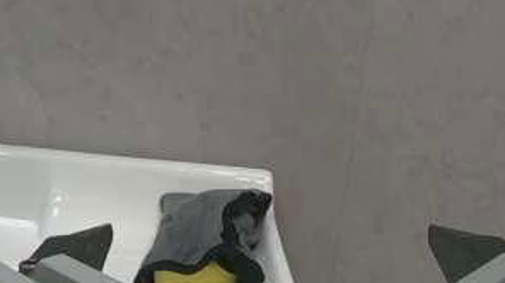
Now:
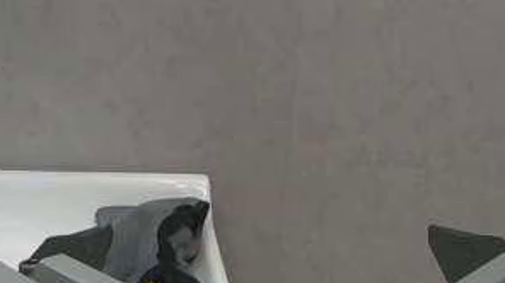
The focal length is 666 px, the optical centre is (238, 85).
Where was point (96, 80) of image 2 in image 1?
[168, 71]
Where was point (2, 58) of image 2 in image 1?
[81, 44]
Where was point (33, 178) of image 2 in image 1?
[102, 161]
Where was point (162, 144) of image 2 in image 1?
[228, 138]
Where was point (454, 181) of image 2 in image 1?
out of view
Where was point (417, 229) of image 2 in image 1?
hidden
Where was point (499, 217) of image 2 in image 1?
out of view
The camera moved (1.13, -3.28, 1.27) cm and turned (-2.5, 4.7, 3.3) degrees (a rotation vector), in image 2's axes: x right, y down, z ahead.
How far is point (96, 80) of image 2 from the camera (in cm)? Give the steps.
Same point in image 1: (168, 71)
Lens distortion: small
Without the rotation = (168, 71) rotated by (2.5, -4.7, -3.3) degrees = (110, 47)
Shift in y = 47 - 80 = -33 px
Pixels from centre = 47 - 85 = -38 px
Depth = (focal length × move down - pixels from centre × move ahead) / shift = (666 × (-3.28) - (-38) × 1.27) / (-33) = (-2184.48 - (-48.26)) / (-33) = -2136.22 / (-33) = 64.7 cm
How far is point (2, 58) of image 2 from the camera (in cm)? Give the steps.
Same point in image 1: (81, 44)
Lens distortion: small
Without the rotation = (81, 44) rotated by (2.5, -4.7, -3.3) degrees = (18, 24)
Shift in y = 24 - 58 = -34 px
Pixels from centre = 24 - 85 = -61 px
Depth = (focal length × move down - pixels from centre × move ahead) / shift = (666 × (-3.28) - (-61) × 1.27) / (-34) = (-2184.48 - (-77.47)) / (-34) = -2107.01 / (-34) = 62.0 cm
